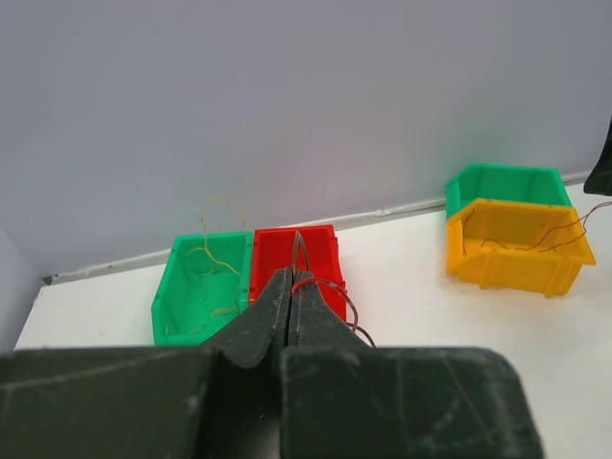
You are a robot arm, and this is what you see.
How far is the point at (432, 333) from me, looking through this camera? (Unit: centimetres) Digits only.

50.1

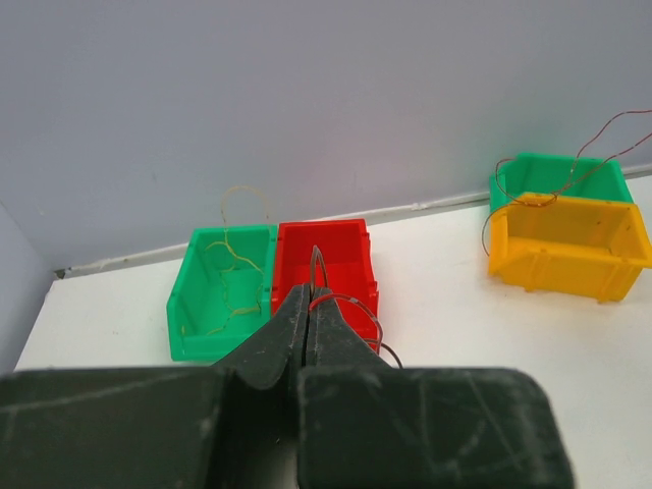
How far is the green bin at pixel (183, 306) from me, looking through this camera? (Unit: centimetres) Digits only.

48.2

